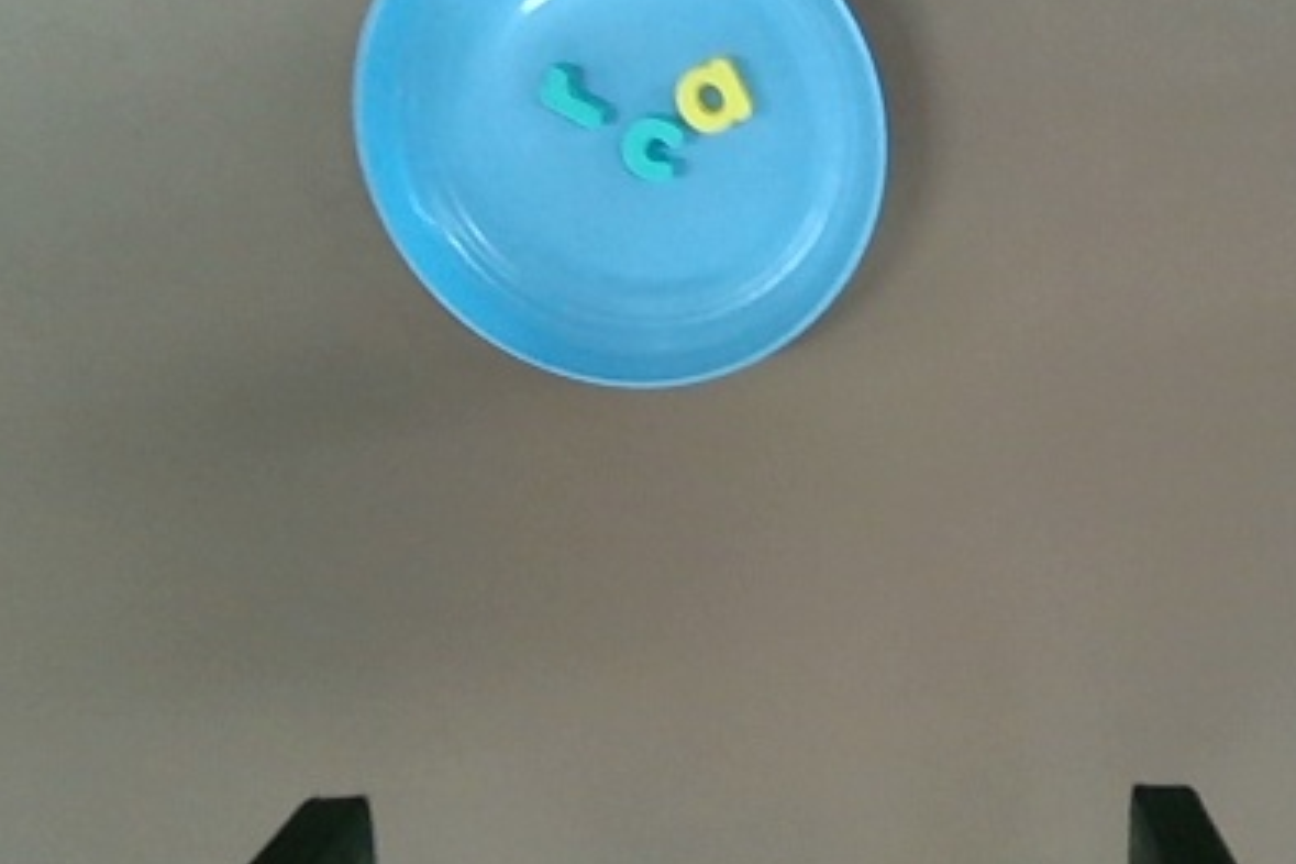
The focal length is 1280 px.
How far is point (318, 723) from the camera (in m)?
0.620
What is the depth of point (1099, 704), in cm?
58.2
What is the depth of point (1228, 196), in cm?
48.8
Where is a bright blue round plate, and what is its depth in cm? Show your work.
Pixel: (621, 133)
Opposite edges: (357, 123), (882, 123)
Size in pixels = 882 - 357 = 525 px
Physical size ≈ 19.4 cm
Depth = focal length * physical size / size in pixels = 1280 * 19.4 / 525 = 47.3 cm
